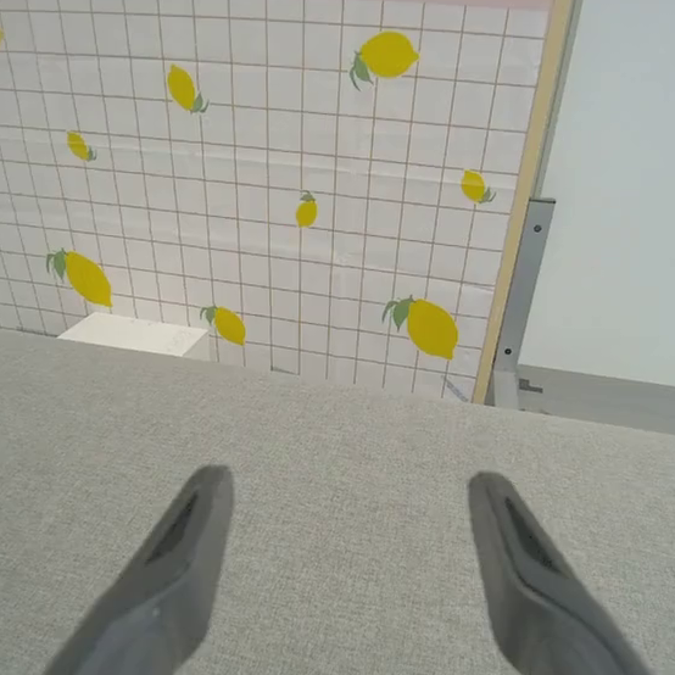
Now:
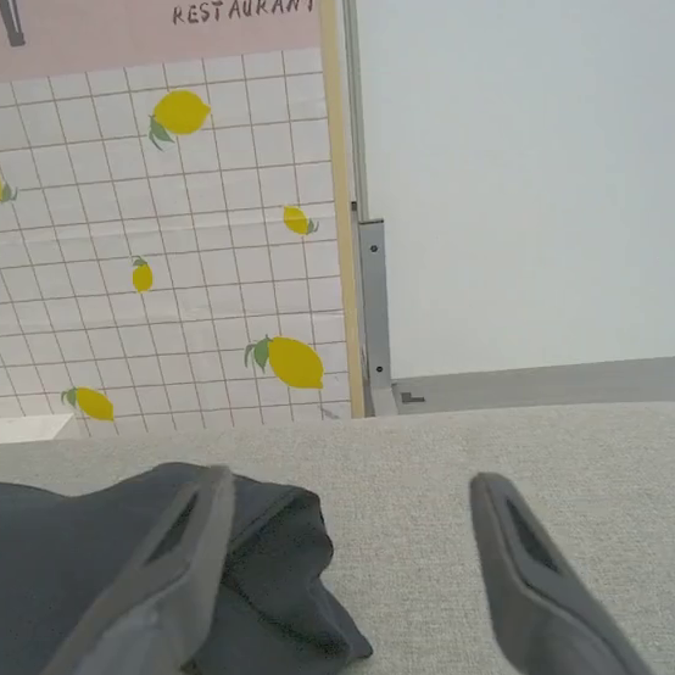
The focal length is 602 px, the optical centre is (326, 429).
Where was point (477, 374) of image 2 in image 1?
[604, 379]
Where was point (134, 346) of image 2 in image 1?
[280, 278]
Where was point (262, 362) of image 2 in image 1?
[399, 321]
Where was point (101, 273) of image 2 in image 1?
[268, 201]
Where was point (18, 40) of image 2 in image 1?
out of view
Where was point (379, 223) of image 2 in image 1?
[550, 204]
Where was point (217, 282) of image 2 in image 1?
[377, 232]
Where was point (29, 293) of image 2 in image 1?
[195, 206]
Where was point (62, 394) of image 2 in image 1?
[202, 309]
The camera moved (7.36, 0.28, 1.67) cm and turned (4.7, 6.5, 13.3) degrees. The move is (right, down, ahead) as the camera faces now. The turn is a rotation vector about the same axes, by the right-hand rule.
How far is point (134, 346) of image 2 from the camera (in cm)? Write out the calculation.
Match in image 1: (280, 278)
Lens distortion: small
Without the rotation = (280, 278) rotated by (-4.7, -6.5, -13.3) degrees = (184, 349)
Disparity in x = 184 - 134 = 50 px
Pixels from centre = 184 - 326 = -142 px
Depth = (focal length * move right - pixels from centre * move ahead) / disparity = (602 * 7.36 - (-142) * 1.67) / 50 = (4430.72 - (-237.14)) / 50 = 4667.86 / 50 = 93.4 cm
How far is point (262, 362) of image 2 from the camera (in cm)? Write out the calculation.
Match in image 1: (399, 321)
Lens distortion: small
Without the rotation = (399, 321) rotated by (-4.7, -6.5, -13.3) degrees = (310, 366)
Disparity in x = 310 - 262 = 48 px
Pixels from centre = 310 - 326 = -16 px
Depth = (focal length * move right - pixels from centre * move ahead) / disparity = (602 * 7.36 - (-16) * 1.67) / 48 = (4430.72 - (-26.72)) / 48 = 4457.44 / 48 = 92.9 cm
